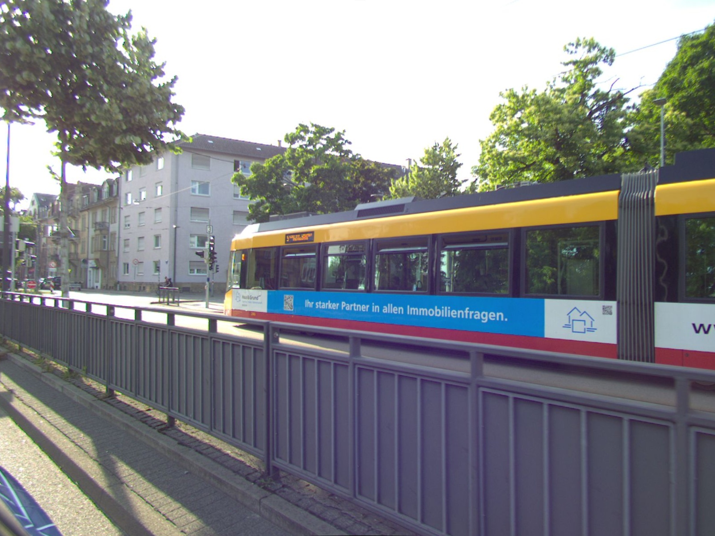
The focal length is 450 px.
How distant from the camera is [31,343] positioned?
22.8 ft

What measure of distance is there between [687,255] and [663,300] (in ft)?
2.30

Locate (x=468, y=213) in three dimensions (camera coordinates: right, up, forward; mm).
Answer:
(2208, 1039, 8785)

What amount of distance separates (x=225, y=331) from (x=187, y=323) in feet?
10.4

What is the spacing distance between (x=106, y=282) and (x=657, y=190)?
65958 mm

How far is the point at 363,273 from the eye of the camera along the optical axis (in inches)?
499

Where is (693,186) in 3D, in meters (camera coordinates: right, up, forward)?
(4.81, 1.14, 6.33)

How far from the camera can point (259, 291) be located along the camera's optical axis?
44.0 ft

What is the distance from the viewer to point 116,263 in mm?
58272

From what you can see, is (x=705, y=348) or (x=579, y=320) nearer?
(x=705, y=348)

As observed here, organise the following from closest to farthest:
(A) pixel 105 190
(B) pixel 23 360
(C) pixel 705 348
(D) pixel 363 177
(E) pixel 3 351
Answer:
(C) pixel 705 348 < (B) pixel 23 360 < (E) pixel 3 351 < (D) pixel 363 177 < (A) pixel 105 190

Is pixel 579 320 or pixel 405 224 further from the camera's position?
pixel 405 224

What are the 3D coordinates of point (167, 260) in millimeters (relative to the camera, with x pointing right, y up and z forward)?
(-20257, 741, 47867)

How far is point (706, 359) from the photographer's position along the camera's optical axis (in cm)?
611

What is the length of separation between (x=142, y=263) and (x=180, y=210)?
9.06m

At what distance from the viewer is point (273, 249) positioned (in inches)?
590

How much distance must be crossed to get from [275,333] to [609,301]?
29.2 ft

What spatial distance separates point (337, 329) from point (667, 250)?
7028 mm

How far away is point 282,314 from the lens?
12.6 m

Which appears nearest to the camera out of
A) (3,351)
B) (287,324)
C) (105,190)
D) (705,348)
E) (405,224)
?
(705,348)

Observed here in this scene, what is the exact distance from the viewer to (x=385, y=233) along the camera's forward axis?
10164 mm

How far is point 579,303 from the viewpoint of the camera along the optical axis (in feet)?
23.8

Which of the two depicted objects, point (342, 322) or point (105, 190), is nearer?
point (342, 322)
